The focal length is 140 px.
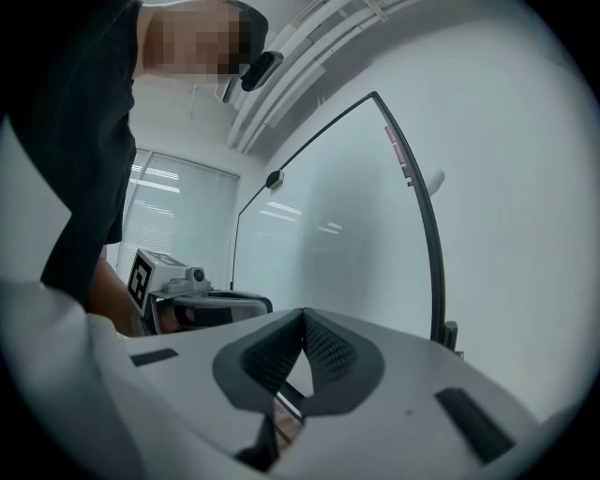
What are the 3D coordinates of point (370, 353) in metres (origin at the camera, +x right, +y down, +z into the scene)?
(0.029, 0.048, 0.046)

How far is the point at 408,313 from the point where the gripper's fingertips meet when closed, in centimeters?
20.9

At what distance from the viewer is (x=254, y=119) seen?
1222 mm

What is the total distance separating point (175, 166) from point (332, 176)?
68.90 inches

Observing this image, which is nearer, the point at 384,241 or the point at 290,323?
the point at 290,323

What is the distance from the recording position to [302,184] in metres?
0.48

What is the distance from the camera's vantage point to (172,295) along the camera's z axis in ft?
0.40

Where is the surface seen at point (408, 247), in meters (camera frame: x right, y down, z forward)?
(0.179, 0.016, 0.203)

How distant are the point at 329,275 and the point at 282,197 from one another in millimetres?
388

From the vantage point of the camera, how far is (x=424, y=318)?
0.16 meters

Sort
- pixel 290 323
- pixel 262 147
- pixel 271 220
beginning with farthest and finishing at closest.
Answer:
pixel 262 147, pixel 271 220, pixel 290 323

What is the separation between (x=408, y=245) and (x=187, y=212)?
1686mm

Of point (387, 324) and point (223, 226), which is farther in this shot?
point (223, 226)

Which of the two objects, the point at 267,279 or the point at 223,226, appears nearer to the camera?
the point at 267,279

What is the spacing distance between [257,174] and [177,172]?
0.96 m

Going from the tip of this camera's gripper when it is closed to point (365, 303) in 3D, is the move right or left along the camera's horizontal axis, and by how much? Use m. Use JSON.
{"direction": "right", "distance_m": 0.131}

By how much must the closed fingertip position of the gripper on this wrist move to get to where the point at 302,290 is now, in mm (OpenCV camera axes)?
(11, 96, 288)

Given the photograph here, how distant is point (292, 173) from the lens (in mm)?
552

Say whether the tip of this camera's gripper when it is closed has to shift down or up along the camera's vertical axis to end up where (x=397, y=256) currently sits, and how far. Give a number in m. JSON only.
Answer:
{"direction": "up", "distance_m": 0.022}

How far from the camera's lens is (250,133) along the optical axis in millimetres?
1393

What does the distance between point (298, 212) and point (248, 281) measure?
1.693 feet

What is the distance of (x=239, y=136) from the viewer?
4.825 feet

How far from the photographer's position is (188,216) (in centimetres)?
121.3

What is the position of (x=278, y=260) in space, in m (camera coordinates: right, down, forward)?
(-0.081, 0.081, 0.520)

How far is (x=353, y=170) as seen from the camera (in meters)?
0.31

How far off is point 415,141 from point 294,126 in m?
1.61

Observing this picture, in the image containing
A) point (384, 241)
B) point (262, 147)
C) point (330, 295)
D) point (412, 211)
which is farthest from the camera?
point (262, 147)
